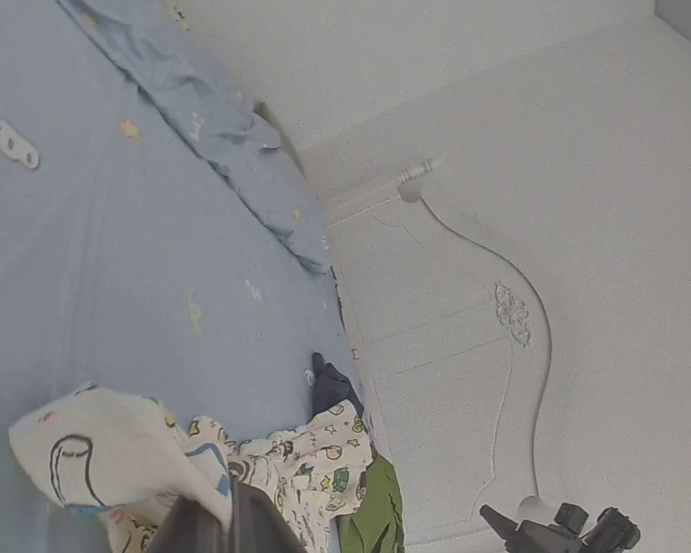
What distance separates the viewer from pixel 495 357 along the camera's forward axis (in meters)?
1.140

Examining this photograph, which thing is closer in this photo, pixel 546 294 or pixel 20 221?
pixel 20 221

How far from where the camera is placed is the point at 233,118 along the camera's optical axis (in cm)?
64.5

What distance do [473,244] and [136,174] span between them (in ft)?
3.935

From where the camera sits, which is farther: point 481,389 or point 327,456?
point 481,389

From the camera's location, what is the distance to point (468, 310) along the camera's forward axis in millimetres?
1229

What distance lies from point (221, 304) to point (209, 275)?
0.040 m

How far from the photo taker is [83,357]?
0.193 metres

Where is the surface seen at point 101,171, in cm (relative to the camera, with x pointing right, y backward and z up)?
(-22.5, -28.1, 10.7)

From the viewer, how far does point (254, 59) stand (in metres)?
1.410

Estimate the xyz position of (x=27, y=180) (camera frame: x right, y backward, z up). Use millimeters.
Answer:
(-224, -188, 77)

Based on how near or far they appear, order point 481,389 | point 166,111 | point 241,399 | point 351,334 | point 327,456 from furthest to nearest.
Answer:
point 351,334
point 481,389
point 327,456
point 166,111
point 241,399

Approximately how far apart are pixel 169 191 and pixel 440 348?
3.320ft

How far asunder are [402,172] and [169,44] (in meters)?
1.214

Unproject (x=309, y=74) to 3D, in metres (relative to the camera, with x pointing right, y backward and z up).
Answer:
(-0.121, -1.570, 0.934)

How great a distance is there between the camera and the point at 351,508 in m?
0.513

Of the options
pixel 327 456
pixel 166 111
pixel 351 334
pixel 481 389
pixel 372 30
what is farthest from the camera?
pixel 372 30

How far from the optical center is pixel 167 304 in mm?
317

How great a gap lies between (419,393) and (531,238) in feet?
2.180

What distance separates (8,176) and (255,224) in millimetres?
542

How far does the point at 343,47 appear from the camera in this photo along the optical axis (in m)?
1.507

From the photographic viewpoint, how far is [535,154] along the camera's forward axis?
1.435 metres

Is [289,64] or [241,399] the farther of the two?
[289,64]
